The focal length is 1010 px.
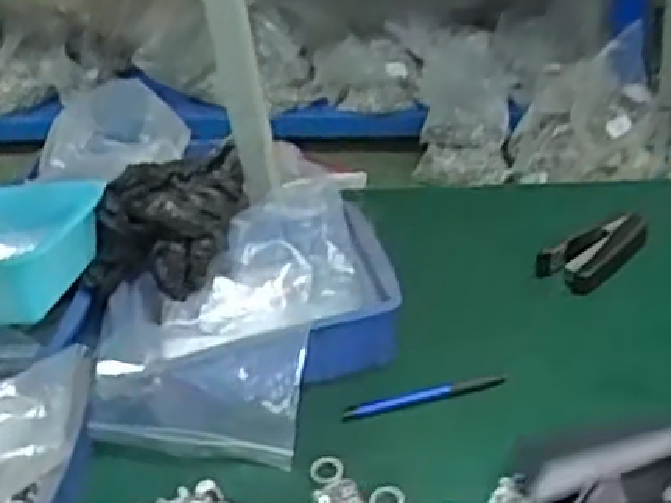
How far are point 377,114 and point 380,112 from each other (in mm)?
27

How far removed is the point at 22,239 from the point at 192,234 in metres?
0.21

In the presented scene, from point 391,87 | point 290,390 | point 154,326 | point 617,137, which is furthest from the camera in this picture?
point 391,87

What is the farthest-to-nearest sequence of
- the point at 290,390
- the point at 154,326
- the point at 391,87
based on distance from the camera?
the point at 391,87, the point at 154,326, the point at 290,390

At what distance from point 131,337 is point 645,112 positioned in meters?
1.74

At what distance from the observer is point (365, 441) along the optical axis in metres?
0.86

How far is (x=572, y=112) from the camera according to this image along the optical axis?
7.480ft

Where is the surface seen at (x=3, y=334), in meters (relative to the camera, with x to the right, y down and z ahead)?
(-0.291, 0.073, 0.891)

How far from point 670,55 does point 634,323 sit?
4.927 feet

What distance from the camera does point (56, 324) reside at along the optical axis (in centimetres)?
94.3

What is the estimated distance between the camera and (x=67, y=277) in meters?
0.94

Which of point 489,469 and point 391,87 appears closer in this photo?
point 489,469

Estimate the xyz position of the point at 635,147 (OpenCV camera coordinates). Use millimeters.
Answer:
(669, -232, 2251)

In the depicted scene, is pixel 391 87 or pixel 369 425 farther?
pixel 391 87

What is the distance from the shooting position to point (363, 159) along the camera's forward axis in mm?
2740

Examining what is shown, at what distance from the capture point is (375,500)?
779 mm

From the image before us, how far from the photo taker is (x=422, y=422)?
86.1cm

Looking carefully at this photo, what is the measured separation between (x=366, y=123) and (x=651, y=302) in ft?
6.21

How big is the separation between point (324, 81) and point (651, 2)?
3.072 ft

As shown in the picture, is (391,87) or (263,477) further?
(391,87)

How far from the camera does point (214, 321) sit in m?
0.96

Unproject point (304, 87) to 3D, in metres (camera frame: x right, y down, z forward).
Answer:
(-0.088, -0.463, 2.871)

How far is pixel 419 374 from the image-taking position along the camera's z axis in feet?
2.83
